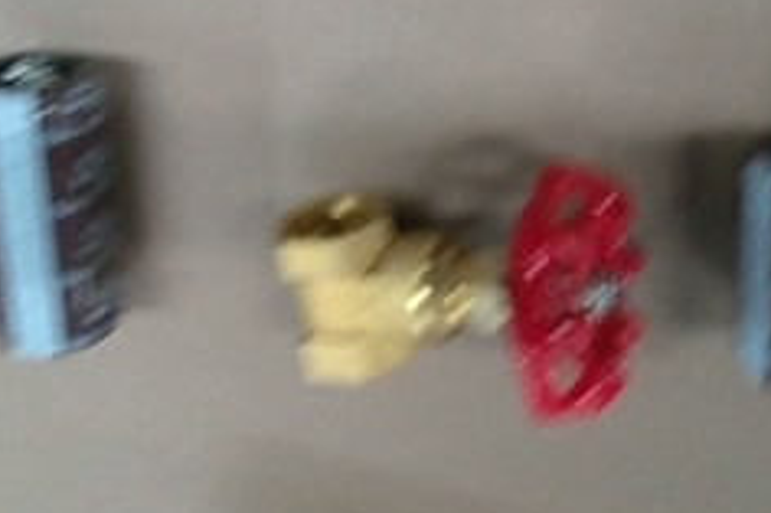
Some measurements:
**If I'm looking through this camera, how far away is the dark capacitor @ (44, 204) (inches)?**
about 10.3 inches

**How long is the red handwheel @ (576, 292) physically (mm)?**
about 48 millimetres

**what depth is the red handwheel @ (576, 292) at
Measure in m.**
about 0.239 metres

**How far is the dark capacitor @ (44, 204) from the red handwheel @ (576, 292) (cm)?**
about 11.0 centimetres

